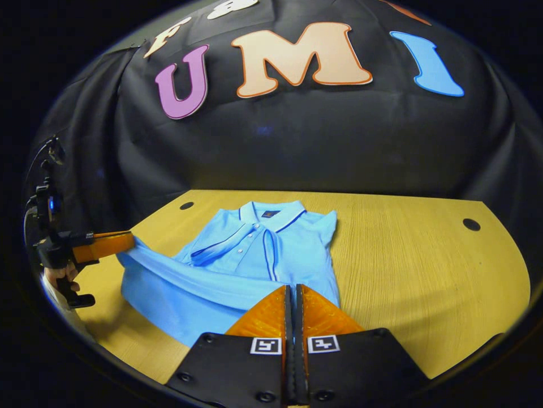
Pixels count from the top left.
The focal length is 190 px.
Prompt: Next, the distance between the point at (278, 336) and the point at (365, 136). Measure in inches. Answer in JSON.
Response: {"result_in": 19.1}

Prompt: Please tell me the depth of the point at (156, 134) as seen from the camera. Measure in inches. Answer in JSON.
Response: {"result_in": 23.9}

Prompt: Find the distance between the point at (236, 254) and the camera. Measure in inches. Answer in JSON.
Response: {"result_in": 13.4}

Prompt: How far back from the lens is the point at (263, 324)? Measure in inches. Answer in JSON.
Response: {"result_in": 3.3}

